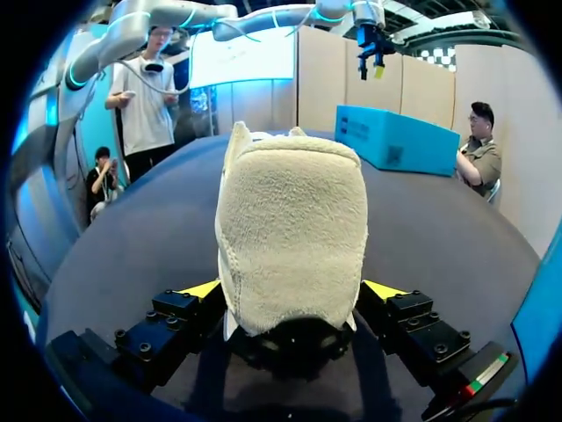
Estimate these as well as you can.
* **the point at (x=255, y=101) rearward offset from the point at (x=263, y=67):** 1 foot.
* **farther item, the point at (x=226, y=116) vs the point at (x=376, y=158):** The point at (x=226, y=116).
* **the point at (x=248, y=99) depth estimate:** 5 feet.
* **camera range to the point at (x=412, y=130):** 1 foot.
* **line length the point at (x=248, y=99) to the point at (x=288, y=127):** 2 feet.
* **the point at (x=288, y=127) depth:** 6 feet.
